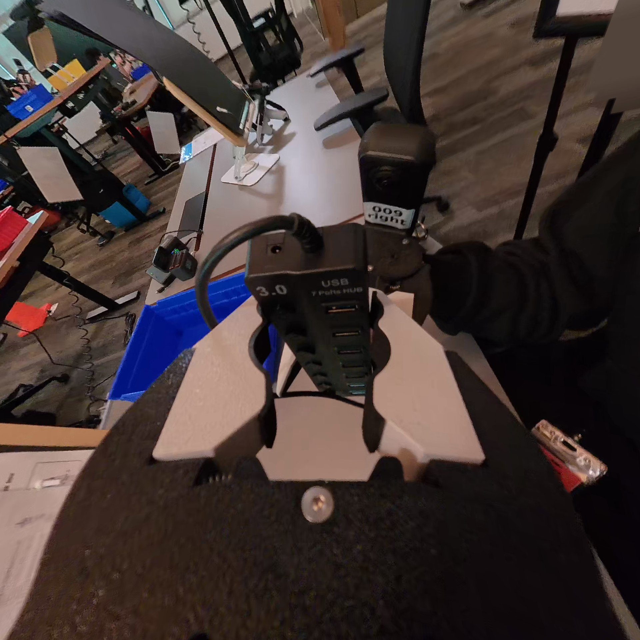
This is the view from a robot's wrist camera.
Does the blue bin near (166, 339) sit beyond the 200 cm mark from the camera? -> No.
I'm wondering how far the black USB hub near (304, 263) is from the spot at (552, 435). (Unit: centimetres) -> Around 43.8 cm.
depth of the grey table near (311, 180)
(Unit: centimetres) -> Around 80.7 cm.
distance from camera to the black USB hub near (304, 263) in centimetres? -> Around 9.7 cm.
